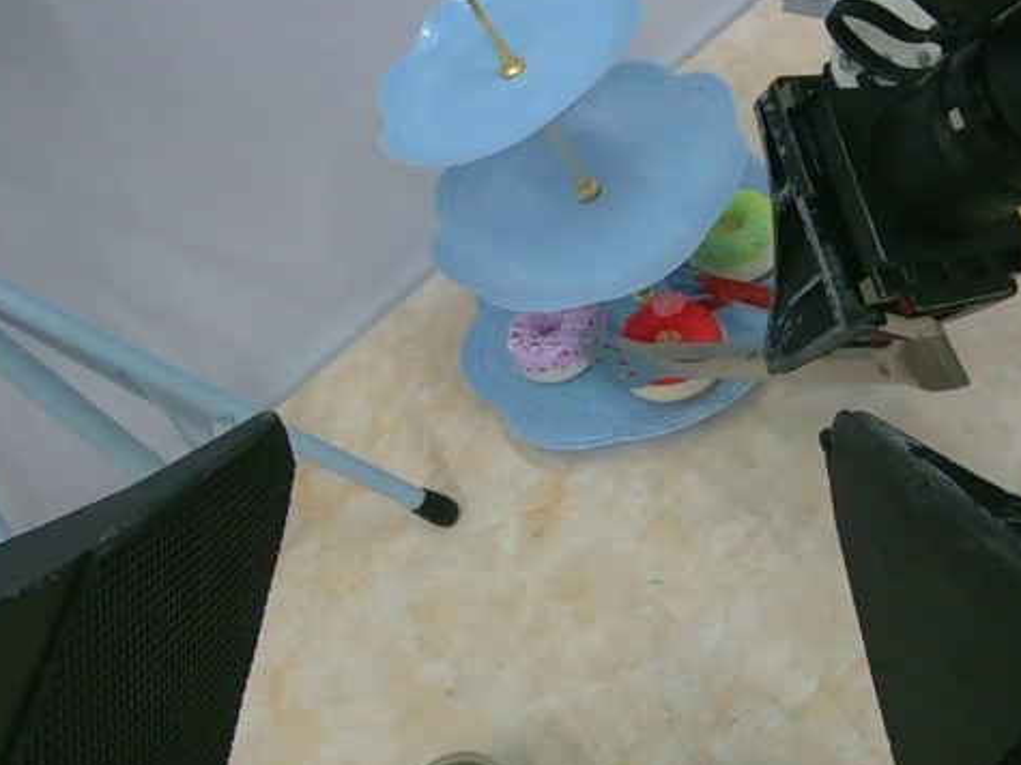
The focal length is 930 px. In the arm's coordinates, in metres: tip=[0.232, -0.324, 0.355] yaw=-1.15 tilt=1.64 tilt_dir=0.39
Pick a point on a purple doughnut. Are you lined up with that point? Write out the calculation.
Purple doughnut: pixel (547, 347)
Going straight down, the gripper lands: below the image
Offset right in the image ≈ -0.135 m
Offset up in the image ≈ 0.313 m
Image right, in the arm's axes = (cos(yaw), sin(yaw)) = (cos(-1.15), sin(-1.15)) = (0.408, -0.913)
Image up, in the arm's axes = (-sin(yaw), cos(yaw)) = (0.913, 0.408)
Move = offset right × image right + offset up × image up = -0.135 × (0.408, -0.913) + 0.313 × (0.913, 0.408) = (0.231, 0.251) m
New position = tip + move = (0.232, -0.324) + (0.231, 0.251) = (0.463, -0.073) m
Distance to move = √(0.231² + 0.251²) = 0.341 m
Lined up (within 0.02 m)? 0.341 ≥ 0.02, so no
